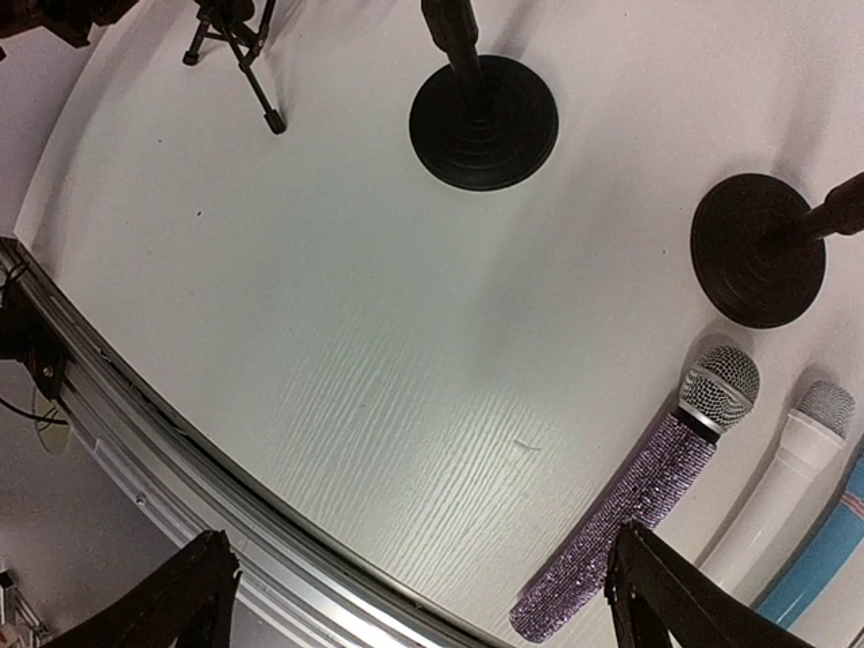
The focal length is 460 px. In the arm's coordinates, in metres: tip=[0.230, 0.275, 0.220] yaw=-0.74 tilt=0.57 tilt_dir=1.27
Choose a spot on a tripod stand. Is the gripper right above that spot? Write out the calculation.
Tripod stand: at (220, 19)
Where the gripper would land: (506, 415)
Error right in the image ≈ -0.208 m
Error up in the image ≈ 0.318 m
Image right, in the arm's axes = (cos(yaw), sin(yaw)) = (cos(-0.74), sin(-0.74)) = (0.738, -0.674)
Image up, in the arm's axes = (-sin(yaw), cos(yaw)) = (0.674, 0.738)
Move = error right · image right + error up · image up = -0.208 · (0.738, -0.674) + 0.318 · (0.674, 0.738) = (0.061, 0.375) m
Target = tip + move = (0.230, 0.275) + (0.061, 0.375) = (0.291, 0.650) m
Length of the move = √(0.061² + 0.375²) = 0.380 m
Lined up (within 0.02 m)? 0.380 ≥ 0.02, so no
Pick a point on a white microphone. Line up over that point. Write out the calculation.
White microphone: at (814, 432)
Where the gripper would land: (506, 415)
Error right in the image ≈ 0.210 m
Error up in the image ≈ -0.014 m
Image right, in the arm's axes = (cos(yaw), sin(yaw)) = (cos(-0.74), sin(-0.74)) = (0.738, -0.674)
Image up, in the arm's axes = (-sin(yaw), cos(yaw)) = (0.674, 0.738)
Move = error right · image right + error up · image up = 0.210 · (0.738, -0.674) + (-0.014) · (0.674, 0.738) = (0.146, -0.152) m
Target = tip + move = (0.230, 0.275) + (0.146, -0.152) = (0.376, 0.123) m
Length of the move = √(0.146² + (-0.152)²) = 0.211 m
Already lined up (within 0.02 m)? 0.211 ≥ 0.02, so no
